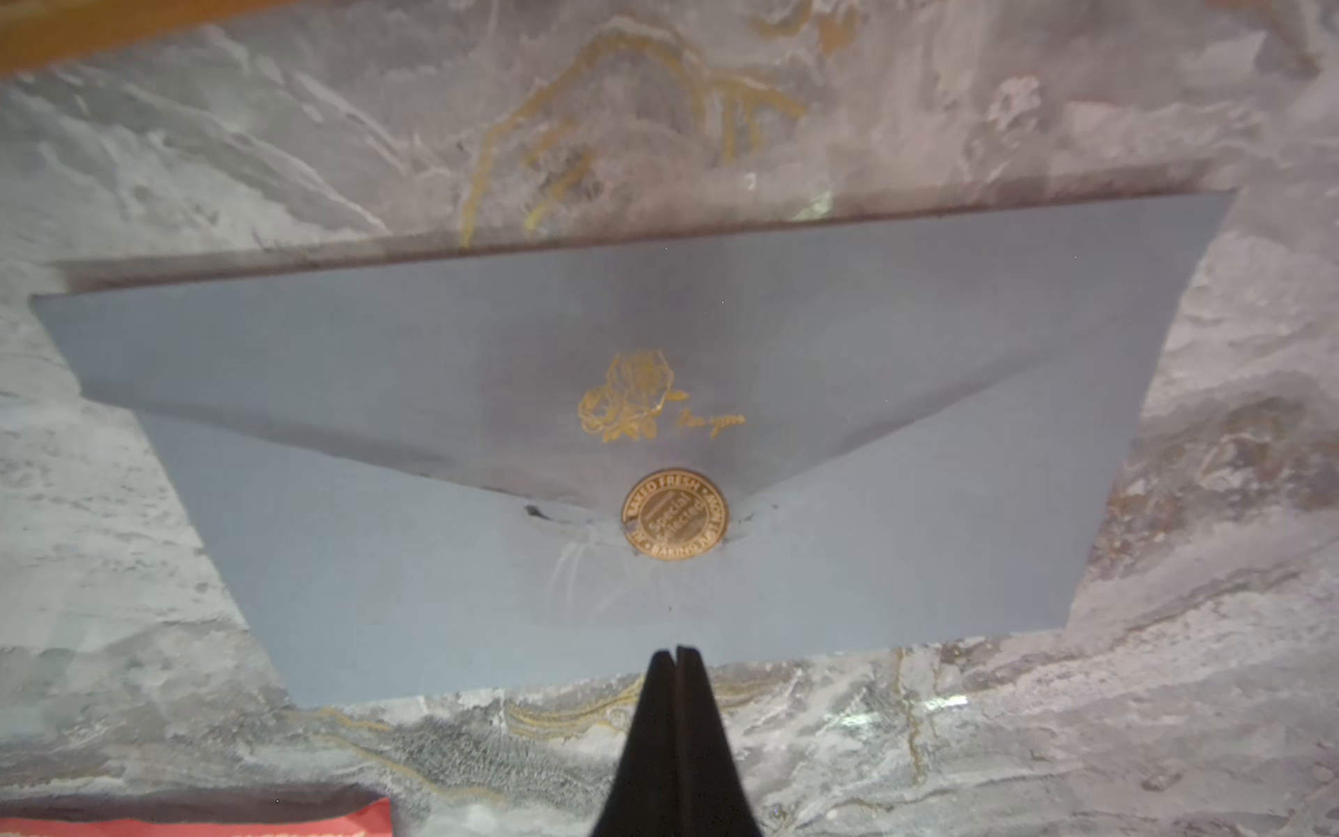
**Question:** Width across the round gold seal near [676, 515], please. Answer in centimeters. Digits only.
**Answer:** 2.5

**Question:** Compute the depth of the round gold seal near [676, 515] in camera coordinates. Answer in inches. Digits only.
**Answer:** 4.4

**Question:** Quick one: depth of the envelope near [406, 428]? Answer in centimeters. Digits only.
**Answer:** 10.1

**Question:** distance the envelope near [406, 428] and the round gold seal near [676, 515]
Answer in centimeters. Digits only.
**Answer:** 6.3

